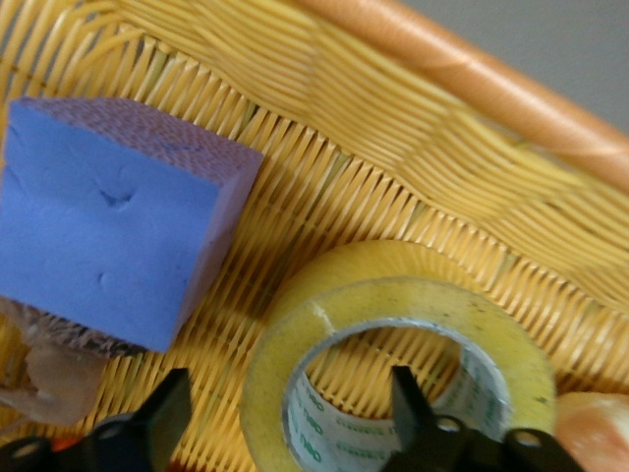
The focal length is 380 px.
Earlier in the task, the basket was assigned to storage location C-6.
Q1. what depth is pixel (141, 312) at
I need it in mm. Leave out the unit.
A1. 113

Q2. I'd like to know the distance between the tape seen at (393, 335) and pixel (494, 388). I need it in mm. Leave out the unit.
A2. 50

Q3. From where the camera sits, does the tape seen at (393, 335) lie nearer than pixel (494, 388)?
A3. Nope

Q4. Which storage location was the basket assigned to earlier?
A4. The basket was assigned to storage location C-6.

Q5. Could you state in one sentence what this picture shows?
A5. The picture shows a gripper's view of assorted items, including a roll of tape and a blue block, in a yellow woven basket.

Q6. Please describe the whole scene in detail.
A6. The photo looks into a yellow woven basket with a smooth orange-brown rim, beyond which a plain grey surface is visible. Inside are a blue and purple block and a roll of yellowish transparent tape with printed text inside its core, along with a few partly visible items near the lower edges. Two black gripper fingers reach in from the bottom of the picture.

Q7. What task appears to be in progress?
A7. Possibly picking an item from a basket.

